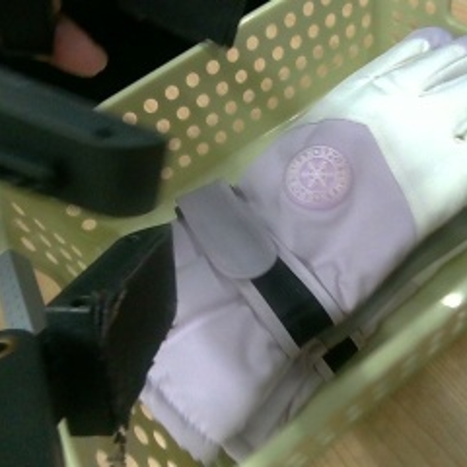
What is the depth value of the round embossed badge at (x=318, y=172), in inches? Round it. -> 7 inches
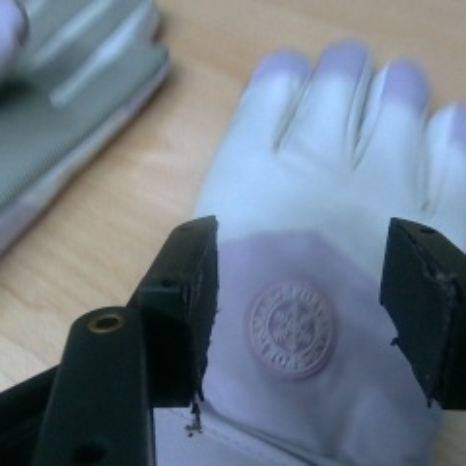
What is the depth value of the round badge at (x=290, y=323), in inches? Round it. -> 5 inches
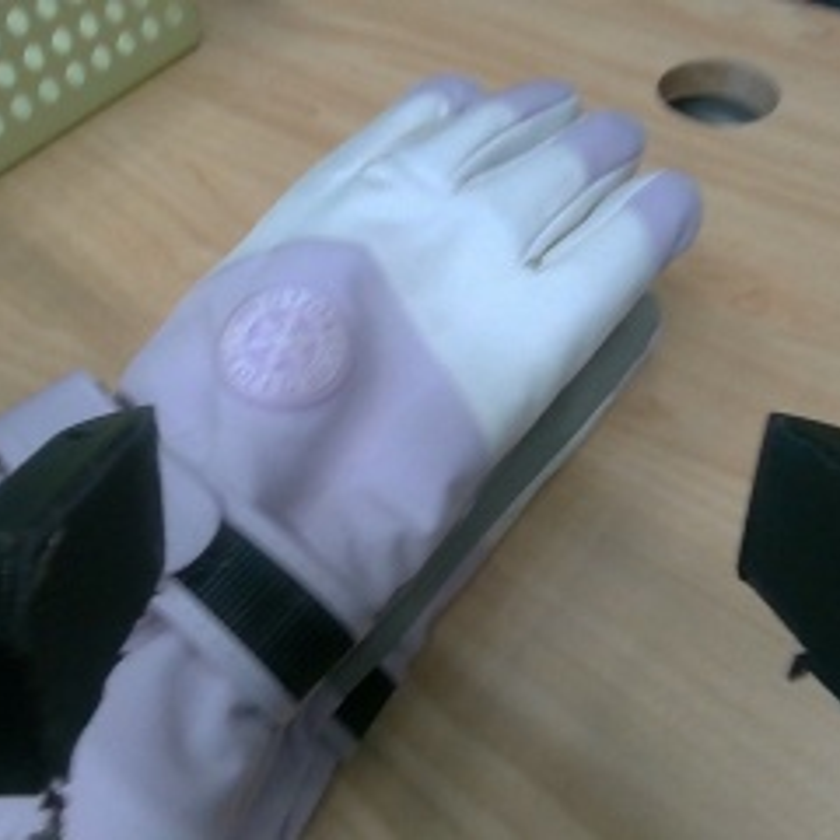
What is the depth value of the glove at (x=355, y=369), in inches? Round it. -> 6 inches
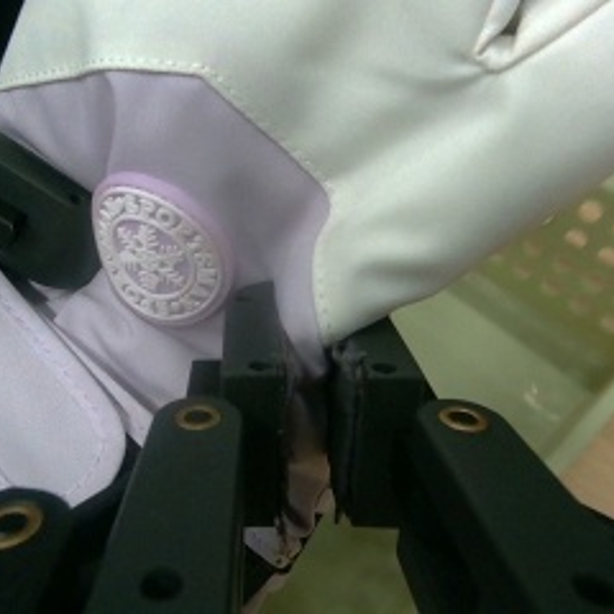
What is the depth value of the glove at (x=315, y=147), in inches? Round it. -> 3 inches
